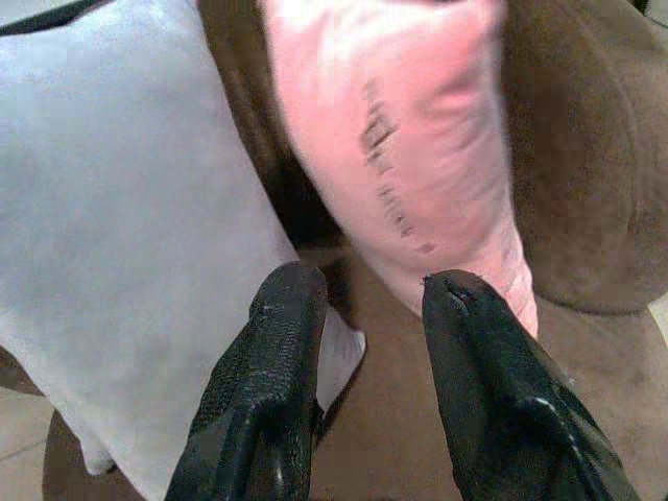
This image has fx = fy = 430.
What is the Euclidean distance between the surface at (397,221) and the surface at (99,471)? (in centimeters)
Close to 43.3 centimeters.

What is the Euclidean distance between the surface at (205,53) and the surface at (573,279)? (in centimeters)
Close to 43.1 centimeters.

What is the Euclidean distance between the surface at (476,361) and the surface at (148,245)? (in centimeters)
Close to 26.4 centimeters.

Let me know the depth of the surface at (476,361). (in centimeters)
6.8 centimeters.

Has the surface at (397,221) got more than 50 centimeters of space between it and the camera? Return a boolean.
false

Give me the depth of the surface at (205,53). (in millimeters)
326 millimeters, roughly.

